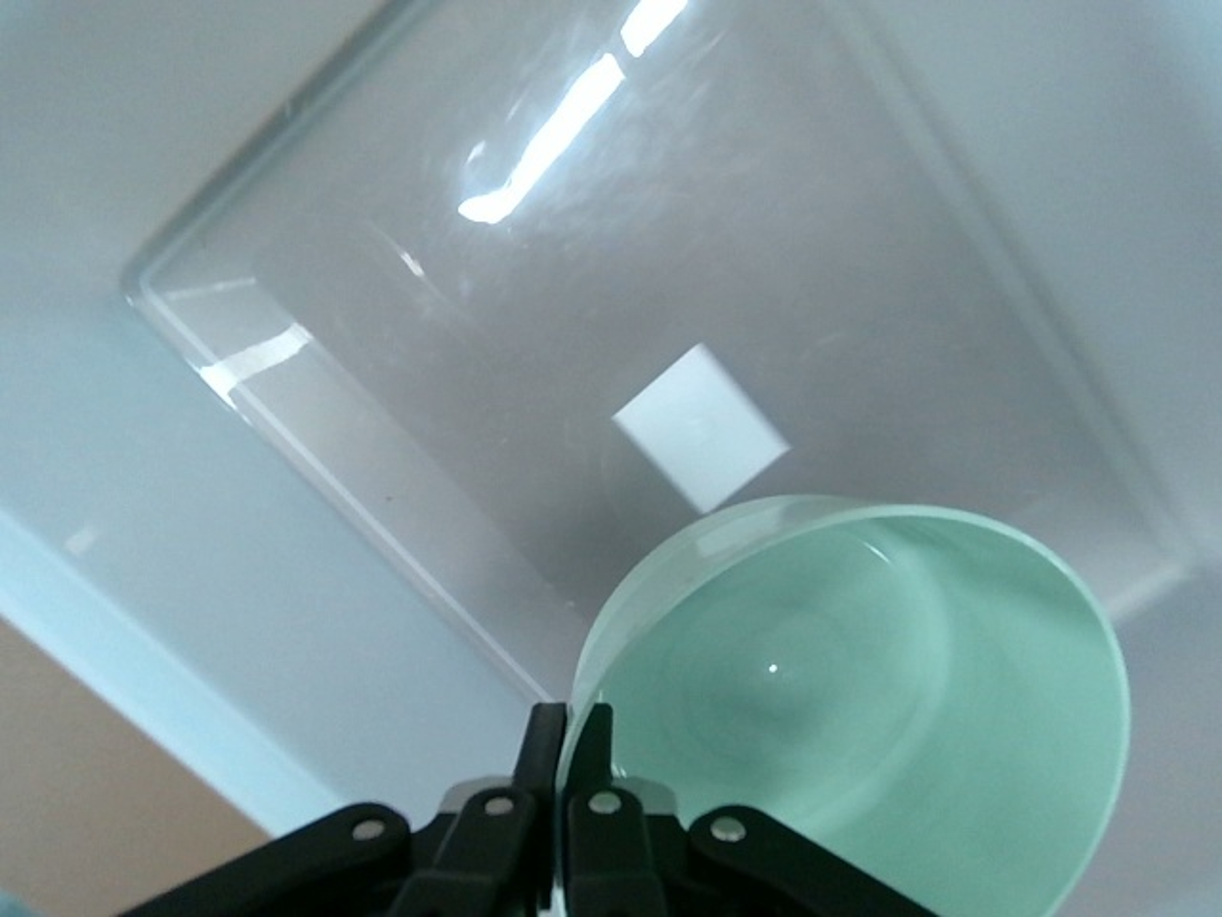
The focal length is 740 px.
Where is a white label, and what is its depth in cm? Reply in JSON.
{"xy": [701, 426], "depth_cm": 23.7}
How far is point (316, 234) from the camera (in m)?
0.218
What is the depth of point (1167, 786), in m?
0.240
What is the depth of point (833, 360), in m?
0.229
